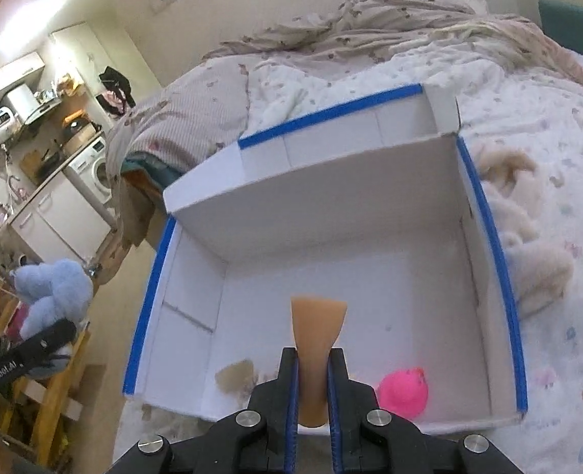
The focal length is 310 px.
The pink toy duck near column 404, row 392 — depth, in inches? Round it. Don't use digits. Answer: nine inches
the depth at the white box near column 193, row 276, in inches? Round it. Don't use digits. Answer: fifteen inches
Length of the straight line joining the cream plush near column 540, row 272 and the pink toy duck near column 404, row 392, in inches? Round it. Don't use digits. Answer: seven inches
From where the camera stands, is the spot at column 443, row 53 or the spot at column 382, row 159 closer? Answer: the spot at column 382, row 159
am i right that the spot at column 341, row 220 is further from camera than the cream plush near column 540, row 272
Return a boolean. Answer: true
